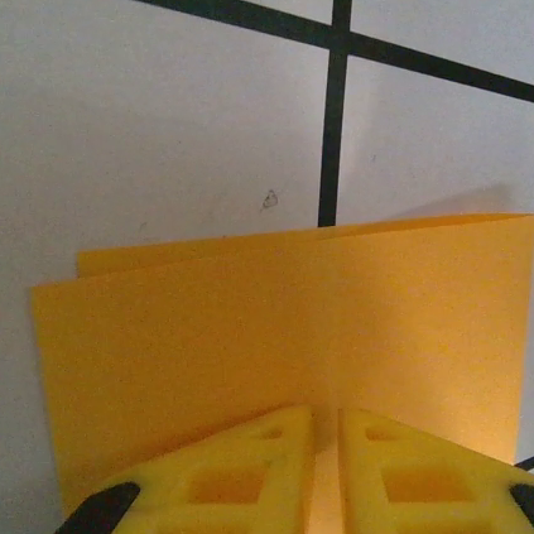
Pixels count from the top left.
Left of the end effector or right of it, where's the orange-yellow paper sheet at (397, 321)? Right.
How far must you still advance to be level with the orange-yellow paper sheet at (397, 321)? 1.3cm.
